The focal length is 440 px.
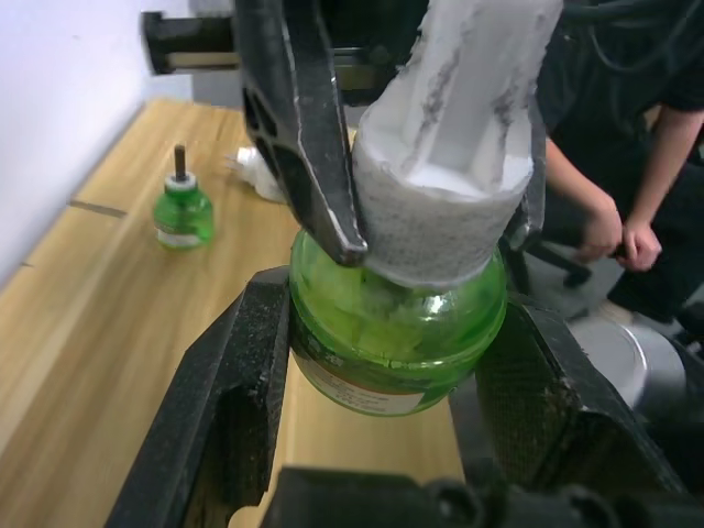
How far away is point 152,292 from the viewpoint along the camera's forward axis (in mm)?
313

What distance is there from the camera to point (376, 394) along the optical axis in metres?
0.076

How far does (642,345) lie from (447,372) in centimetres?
31.2

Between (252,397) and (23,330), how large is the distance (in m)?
0.292

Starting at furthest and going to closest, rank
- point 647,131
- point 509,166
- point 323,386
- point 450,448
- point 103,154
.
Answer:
point 647,131
point 103,154
point 450,448
point 323,386
point 509,166

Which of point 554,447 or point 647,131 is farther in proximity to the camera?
point 647,131

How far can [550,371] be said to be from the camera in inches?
2.63

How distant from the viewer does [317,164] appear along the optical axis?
6.4cm

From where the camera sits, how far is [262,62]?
69 millimetres

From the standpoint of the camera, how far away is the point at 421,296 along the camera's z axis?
0.218ft

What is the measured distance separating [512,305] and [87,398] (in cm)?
26.1

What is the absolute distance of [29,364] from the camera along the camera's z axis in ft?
0.854

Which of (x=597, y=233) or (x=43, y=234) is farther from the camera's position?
(x=597, y=233)

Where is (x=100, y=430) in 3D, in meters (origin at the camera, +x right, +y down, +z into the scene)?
(-0.139, 0.093, 0.239)

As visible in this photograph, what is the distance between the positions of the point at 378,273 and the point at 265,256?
0.300 metres

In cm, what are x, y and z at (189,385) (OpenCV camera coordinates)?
(-2.3, 1.8, 6.2)

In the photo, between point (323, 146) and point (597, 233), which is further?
point (597, 233)

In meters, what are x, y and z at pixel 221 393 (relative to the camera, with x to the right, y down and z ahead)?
(-0.018, 0.018, 0.060)

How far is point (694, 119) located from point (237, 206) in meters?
0.935

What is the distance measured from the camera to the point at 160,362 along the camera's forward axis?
0.274m

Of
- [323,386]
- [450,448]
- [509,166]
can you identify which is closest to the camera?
[509,166]

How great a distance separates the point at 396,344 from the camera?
6.9cm
